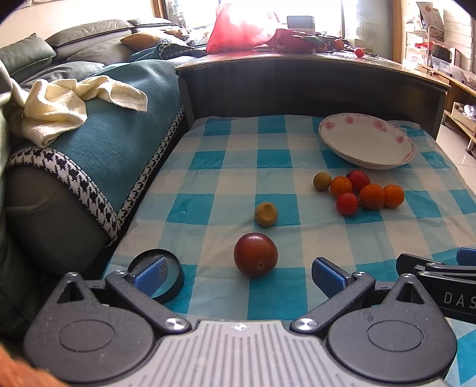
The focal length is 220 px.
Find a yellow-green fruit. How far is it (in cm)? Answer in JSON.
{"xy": [267, 211], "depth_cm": 24.8}
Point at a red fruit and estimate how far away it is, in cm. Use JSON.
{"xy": [347, 202], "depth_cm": 24.4}
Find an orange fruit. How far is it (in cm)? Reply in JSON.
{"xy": [394, 192], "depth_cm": 23.6}
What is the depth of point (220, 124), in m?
0.44
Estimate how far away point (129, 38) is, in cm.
89.8
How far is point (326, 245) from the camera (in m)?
0.23
